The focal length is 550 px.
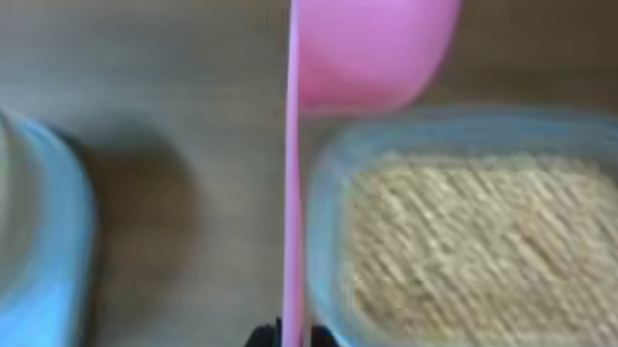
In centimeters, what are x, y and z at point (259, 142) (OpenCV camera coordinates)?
(-3.2, -2.1, 35.3)

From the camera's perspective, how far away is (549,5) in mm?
334

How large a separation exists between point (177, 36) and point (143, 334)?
20.0 cm

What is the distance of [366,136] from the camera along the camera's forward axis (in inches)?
10.96

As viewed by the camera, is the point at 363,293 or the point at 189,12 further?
the point at 189,12

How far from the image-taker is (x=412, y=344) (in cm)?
26.8

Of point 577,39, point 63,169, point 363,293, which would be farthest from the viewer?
point 63,169

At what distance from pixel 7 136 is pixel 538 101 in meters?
0.30

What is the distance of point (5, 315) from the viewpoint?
0.33 m

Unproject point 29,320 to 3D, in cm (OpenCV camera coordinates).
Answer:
(-17.0, 8.9, 33.3)

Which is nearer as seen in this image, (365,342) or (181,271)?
(365,342)

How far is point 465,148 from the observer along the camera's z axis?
0.948 feet

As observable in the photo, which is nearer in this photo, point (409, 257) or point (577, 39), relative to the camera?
point (409, 257)

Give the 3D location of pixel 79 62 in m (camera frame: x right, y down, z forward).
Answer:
(-0.169, -0.082, 0.396)

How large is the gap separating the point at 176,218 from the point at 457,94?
0.19m

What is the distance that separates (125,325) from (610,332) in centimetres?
26.8

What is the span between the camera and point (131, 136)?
0.37 meters

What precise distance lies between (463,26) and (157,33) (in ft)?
0.69

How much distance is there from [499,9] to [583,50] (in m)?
0.05

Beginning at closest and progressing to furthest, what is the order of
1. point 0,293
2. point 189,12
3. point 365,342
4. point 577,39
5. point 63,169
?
point 365,342 < point 0,293 < point 577,39 < point 63,169 < point 189,12

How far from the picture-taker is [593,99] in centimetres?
31.7

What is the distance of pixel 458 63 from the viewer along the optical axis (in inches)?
13.28

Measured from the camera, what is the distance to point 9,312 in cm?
33.0
